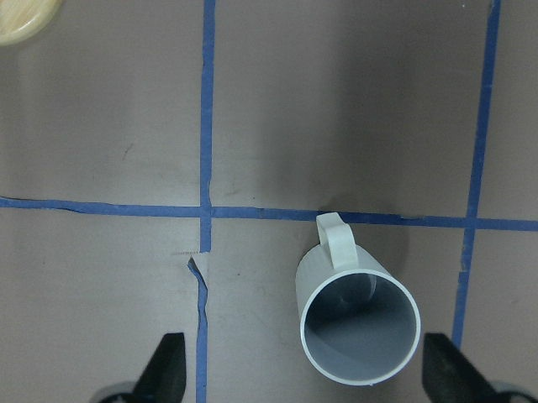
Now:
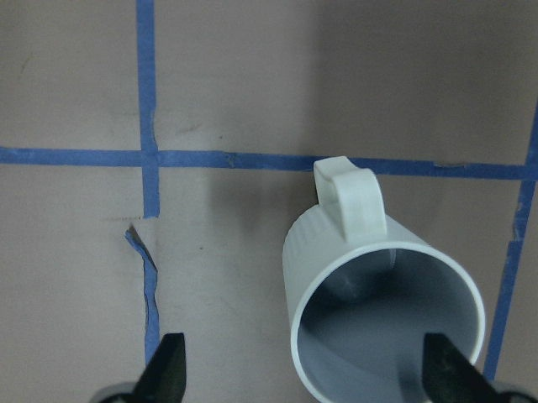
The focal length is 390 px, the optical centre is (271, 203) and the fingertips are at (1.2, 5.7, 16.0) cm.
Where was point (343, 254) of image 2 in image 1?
[331, 276]
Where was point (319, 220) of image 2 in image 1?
[319, 254]
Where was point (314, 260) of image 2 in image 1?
[313, 280]
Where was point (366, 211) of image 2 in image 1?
[345, 250]
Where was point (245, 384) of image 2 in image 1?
[268, 377]
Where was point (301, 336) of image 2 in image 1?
[307, 332]
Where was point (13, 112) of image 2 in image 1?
[117, 181]
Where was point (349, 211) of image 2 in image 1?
[335, 250]
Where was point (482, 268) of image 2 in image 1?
[441, 292]
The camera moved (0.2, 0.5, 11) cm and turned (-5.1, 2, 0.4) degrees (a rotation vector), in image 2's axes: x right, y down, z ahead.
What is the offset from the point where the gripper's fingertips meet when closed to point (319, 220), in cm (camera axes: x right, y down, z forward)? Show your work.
Match in image 1: (319, 254)
Lens distortion: small, but the point shifts too little to triangulate reliably
Estimated depth ≈ 20.4 cm
Right of the camera = (x - centre x) * depth / focal length = (319 - 271) * 20.4 / 390 = 2.5 cm
Down from the camera = (y - centre y) * depth / focal length = (220 - 203) * 20.4 / 390 = 0.9 cm
From the fingertips = (right, down, depth) - fingertips = (2.5, 0.9, 20.4) - (1.2, 5.7, 16.0) = (1.3, -4.8, 4.4) cm
Would closing now pinch that exact spot? no
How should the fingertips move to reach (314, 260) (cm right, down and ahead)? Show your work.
Match in image 1: (313, 280)
Lens distortion: small
With the camera's turn undone = (313, 280) rotated by (5.1, -2, -0.4) degrees = (299, 244)
Parallax in y = 244 - 260 = -16 px
Pixels from centre = 244 - 203 = 41 px
Depth = (focal length * move down - pixels from centre * move ahead) / parallax = (390 * 0.5 - 41 * 11) / (-16) = (195 - 451) / (-16) = -256 / (-16) = 16.0 cm
Right of the camera = (x - centre x) * depth / focal length = (314 - 271) * 16.0 / 390 = 1.8 cm
Down from the camera = (y - centre y) * depth / focal length = (260 - 203) * 16.0 / 390 = 2.3 cm
From the fingertips = (right, down, depth) - fingertips = (1.8, 2.3, 16.0) - (1.2, 5.7, 16.0) = (0.6, -3.4, 0.0) cm
Would closing now pinch that exact spot? no
